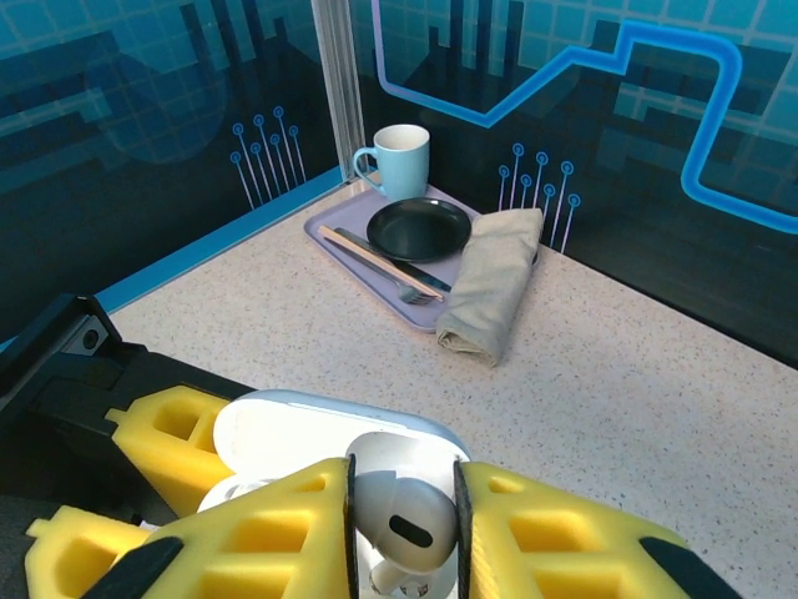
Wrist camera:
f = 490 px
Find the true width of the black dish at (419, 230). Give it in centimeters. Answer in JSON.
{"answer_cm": 14.9}
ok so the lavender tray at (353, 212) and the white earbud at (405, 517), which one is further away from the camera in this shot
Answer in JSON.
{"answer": "lavender tray"}
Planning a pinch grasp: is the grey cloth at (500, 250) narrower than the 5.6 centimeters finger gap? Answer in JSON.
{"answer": false}
